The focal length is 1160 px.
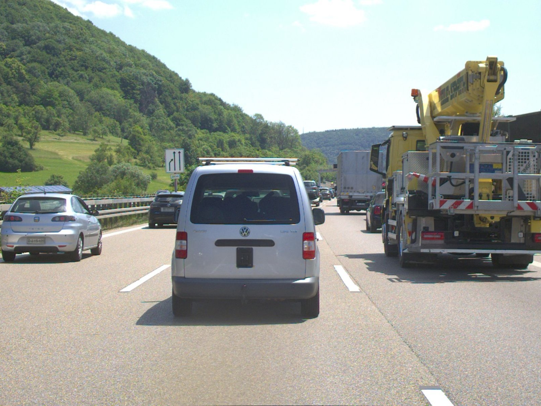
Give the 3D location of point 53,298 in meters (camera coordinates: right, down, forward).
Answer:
(-3.00, 1.31, 16.09)

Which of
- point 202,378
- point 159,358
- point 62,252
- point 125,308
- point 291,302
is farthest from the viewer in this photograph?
point 62,252

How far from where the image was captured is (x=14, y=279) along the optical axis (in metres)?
19.1

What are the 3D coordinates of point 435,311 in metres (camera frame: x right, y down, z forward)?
(2.04, 1.33, 14.29)

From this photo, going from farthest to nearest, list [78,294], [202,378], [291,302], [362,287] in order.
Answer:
[362,287]
[78,294]
[291,302]
[202,378]

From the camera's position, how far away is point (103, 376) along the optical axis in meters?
9.44

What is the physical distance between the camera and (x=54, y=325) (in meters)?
12.9

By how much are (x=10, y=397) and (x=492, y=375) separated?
3839 mm

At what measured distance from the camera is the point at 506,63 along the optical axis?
19.5 m

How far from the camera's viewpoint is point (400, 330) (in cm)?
1252

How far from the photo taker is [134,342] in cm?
1152

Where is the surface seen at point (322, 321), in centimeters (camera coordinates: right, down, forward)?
(59, 135, 1320)

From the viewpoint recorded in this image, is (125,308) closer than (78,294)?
Yes

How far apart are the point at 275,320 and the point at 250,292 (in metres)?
0.83

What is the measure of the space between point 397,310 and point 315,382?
5460 mm

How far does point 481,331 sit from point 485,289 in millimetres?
5217

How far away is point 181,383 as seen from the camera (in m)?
9.15

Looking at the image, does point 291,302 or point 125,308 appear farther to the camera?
point 125,308

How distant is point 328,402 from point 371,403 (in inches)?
12.3

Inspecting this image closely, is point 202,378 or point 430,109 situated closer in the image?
point 202,378

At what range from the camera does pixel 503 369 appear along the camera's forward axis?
9.79m

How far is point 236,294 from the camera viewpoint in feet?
41.6

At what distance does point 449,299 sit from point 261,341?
193 inches
